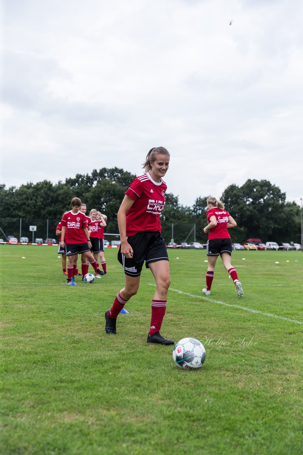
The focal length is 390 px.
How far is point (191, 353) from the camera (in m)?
3.494
